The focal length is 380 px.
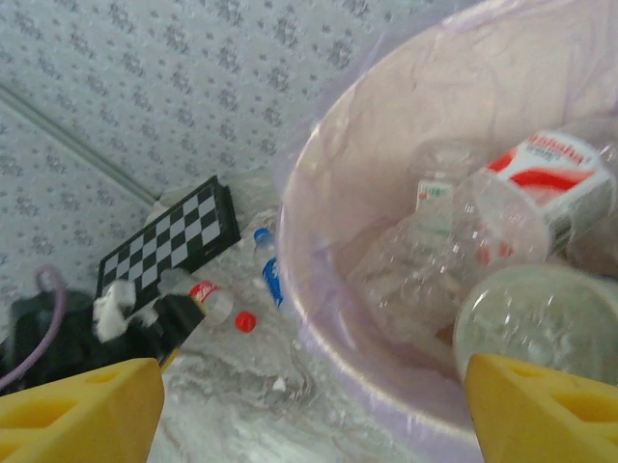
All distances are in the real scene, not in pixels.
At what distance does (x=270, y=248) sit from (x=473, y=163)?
0.409 meters

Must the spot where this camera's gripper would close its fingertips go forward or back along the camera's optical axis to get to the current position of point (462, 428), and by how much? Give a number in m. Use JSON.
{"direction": "forward", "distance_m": 0.046}

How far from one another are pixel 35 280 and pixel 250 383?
0.555 meters

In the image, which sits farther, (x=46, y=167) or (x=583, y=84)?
(x=46, y=167)

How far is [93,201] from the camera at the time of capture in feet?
2.967

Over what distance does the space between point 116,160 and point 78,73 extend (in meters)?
0.259

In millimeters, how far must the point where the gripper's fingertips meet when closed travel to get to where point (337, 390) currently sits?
414

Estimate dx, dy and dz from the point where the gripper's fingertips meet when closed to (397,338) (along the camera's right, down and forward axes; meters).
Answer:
(0.049, 0.026, 0.124)

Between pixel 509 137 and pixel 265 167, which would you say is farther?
pixel 265 167

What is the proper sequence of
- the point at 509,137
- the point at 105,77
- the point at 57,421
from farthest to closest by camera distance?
the point at 105,77, the point at 509,137, the point at 57,421

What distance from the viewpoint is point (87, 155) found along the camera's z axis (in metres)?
0.890

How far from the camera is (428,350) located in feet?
0.708

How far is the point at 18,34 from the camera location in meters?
0.650

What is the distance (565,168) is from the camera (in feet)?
0.689

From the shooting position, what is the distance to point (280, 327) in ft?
1.864

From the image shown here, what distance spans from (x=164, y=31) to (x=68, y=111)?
0.361 m

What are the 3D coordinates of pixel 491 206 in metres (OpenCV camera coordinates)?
(0.106, -0.015, 0.219)

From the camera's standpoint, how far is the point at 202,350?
625 mm

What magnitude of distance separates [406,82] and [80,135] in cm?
84.7

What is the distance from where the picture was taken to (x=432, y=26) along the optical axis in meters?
0.264

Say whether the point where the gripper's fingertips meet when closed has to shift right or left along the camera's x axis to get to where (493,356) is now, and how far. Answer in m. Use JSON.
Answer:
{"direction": "right", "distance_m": 0.041}

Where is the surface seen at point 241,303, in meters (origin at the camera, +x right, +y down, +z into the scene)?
(-0.115, 0.121, 0.637)

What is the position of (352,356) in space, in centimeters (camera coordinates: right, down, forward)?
(1.9, 5.7, 17.2)

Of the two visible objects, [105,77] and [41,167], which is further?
[41,167]

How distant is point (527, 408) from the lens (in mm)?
69

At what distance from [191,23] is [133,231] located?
0.596 m

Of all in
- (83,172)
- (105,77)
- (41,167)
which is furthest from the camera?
(83,172)
